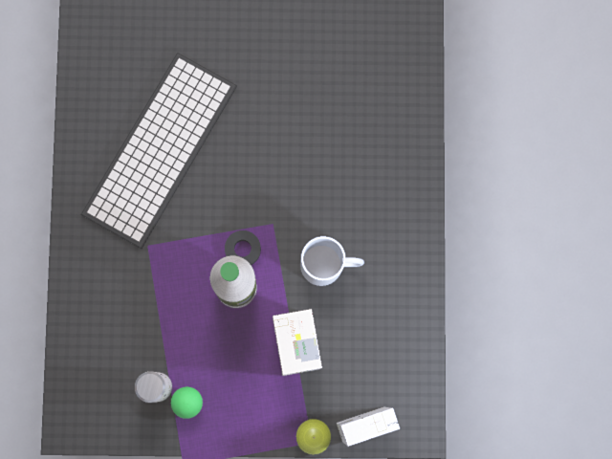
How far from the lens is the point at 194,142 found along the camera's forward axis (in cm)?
217.3

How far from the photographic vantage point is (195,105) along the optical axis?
218.4 centimetres

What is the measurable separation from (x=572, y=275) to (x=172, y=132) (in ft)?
4.047

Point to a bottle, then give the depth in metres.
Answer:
(233, 281), 1.886 metres

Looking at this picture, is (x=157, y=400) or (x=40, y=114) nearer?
(x=157, y=400)

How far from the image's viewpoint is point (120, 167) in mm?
2163

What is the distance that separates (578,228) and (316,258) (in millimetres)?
1039

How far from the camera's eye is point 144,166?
2165 millimetres

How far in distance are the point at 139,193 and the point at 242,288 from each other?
13.40 inches

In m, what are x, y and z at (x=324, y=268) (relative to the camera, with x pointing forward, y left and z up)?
(2.159, -0.035, -0.072)

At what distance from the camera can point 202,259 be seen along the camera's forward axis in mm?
2159

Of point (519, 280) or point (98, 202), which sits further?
point (519, 280)

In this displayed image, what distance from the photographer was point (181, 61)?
2.194 meters

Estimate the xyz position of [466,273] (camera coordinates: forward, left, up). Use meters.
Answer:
(2.929, -0.405, -0.110)

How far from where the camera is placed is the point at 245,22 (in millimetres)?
2225

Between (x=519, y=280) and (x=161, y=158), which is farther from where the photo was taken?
(x=519, y=280)

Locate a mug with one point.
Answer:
(325, 261)

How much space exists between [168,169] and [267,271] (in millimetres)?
264

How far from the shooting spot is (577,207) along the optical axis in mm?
2959
